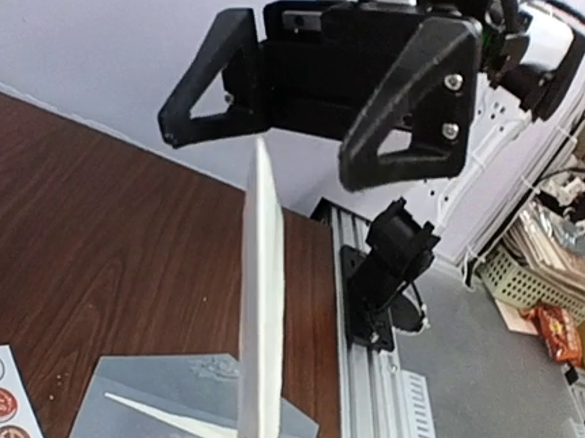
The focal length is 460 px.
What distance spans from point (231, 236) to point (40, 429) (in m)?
0.370

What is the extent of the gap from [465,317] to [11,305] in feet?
2.175

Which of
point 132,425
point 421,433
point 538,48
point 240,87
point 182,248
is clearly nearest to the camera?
point 240,87

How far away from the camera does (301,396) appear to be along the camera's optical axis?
45.2 centimetres

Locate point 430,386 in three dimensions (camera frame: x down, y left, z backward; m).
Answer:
(0.214, -0.180, -0.547)

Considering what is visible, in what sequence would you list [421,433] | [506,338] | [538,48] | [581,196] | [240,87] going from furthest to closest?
[581,196] > [506,338] > [421,433] > [538,48] > [240,87]

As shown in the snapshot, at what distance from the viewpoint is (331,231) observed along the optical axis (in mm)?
746

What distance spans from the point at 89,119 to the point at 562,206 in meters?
1.289

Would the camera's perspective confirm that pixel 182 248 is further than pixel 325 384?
Yes

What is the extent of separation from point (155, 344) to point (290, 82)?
302mm

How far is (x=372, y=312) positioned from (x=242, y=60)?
453 millimetres

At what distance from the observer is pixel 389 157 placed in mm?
157

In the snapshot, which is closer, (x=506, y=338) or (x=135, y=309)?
(x=135, y=309)

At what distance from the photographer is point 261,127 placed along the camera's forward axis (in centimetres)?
23.3

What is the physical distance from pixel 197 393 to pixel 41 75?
0.615m

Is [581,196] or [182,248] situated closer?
[182,248]

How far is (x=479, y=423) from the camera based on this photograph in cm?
52.9

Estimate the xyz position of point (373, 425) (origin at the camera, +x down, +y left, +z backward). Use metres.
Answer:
(0.222, -0.091, -0.458)

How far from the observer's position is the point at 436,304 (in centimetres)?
71.4

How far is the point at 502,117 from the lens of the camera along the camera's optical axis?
0.503m

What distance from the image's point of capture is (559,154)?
716mm

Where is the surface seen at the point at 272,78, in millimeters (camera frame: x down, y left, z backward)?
(-74, 10, -233)

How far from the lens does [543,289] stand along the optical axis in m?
0.794
